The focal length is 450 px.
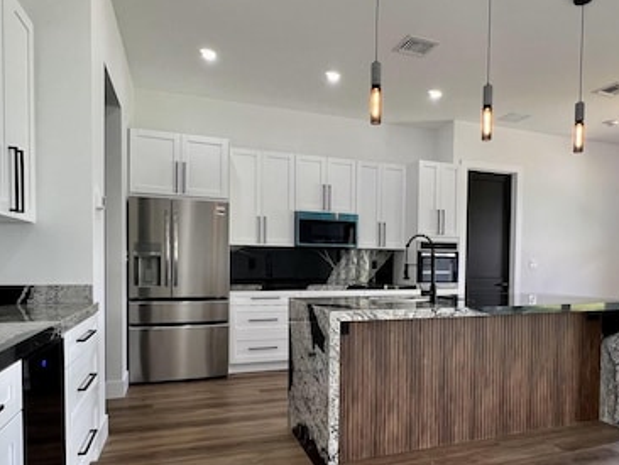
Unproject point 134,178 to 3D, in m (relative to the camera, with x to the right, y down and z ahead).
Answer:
(-1.60, -0.47, 4.37)

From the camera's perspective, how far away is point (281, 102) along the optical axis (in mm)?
5286

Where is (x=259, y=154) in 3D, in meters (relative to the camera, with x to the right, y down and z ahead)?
(-0.51, -0.80, 4.98)

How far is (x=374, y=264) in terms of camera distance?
220 inches

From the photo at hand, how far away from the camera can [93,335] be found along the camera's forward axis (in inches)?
97.0

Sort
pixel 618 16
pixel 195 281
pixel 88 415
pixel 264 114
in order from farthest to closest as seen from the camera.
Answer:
pixel 264 114 → pixel 195 281 → pixel 618 16 → pixel 88 415

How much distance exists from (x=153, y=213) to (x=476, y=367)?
10.1 ft

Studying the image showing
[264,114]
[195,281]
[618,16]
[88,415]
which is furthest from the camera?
[264,114]

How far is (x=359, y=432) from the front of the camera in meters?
2.50

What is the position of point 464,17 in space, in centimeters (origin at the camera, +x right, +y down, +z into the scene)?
(116, -156, 337)

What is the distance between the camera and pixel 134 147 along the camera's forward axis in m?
4.39

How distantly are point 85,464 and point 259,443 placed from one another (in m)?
0.95

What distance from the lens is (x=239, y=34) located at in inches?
150

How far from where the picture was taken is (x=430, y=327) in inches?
104

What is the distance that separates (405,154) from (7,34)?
4527 mm

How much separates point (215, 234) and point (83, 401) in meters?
2.39

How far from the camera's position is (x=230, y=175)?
15.9 ft

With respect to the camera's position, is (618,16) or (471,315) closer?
(471,315)

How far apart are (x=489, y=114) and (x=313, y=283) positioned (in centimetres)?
310

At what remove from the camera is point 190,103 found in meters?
5.20

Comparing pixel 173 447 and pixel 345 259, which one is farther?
pixel 345 259

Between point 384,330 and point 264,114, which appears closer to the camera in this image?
point 384,330

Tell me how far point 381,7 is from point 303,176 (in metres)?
2.11
